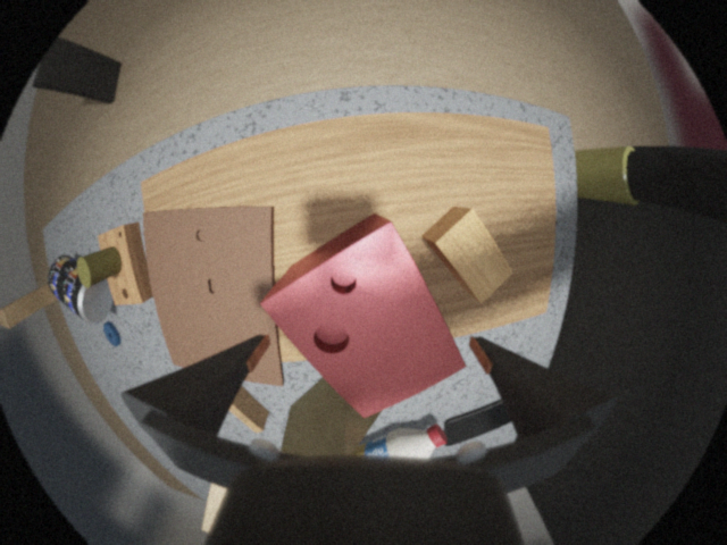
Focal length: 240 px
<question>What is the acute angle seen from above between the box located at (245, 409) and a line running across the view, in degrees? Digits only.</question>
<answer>60</answer>
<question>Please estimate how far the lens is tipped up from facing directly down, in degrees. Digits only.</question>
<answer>17</answer>
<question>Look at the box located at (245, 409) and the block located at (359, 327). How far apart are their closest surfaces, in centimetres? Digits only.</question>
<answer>15</answer>
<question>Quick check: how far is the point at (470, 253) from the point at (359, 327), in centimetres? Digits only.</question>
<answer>10</answer>
